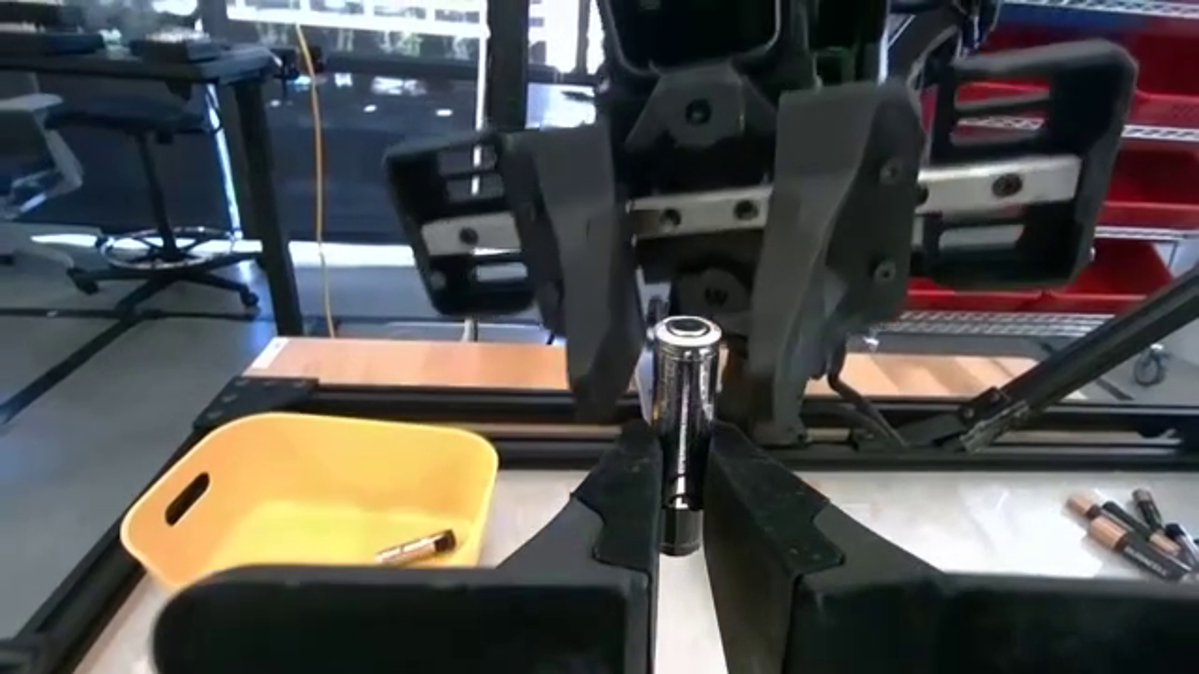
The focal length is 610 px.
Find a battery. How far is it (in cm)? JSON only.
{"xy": [684, 334], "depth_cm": 9.4}
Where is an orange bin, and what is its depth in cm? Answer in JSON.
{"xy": [296, 489], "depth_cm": 33.1}
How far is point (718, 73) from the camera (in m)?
0.147
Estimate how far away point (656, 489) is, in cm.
7.7
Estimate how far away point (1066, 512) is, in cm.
39.6
